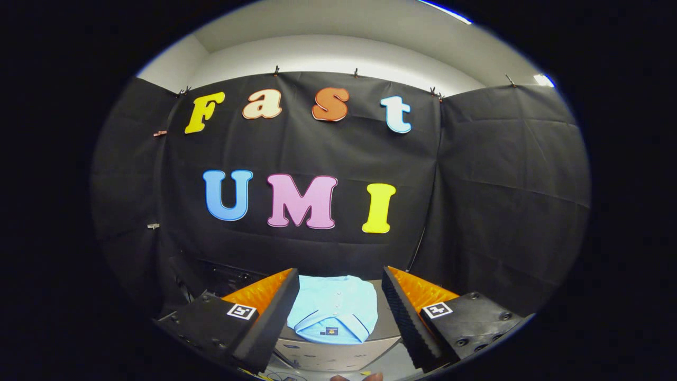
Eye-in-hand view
Input: Please report the distance between the lens and pixel <447, 187>. Answer in a sentence.
Output: That's 84.8 centimeters.
Input: Where along the depth axis is pixel <397, 162>, counting from the camera? Answer in a sentence.
Output: It's 89.5 centimeters away.
Input: What's the 3D distance pixel <353, 112> to pixel <305, 229>? Tell me briefly.
Output: Close to 76.2 centimeters.
Input: Please report the distance between the lens and pixel <305, 229>. Tell me briefly.
Output: About 85.4 centimeters from the camera.
Input: What's the camera's distance to pixel <378, 136>? Tell me briefly.
Output: Somewhere near 86.8 centimeters.
Input: What's the depth of pixel <353, 112> in this frame? Answer in a sentence.
Output: It's about 83.6 centimeters away.
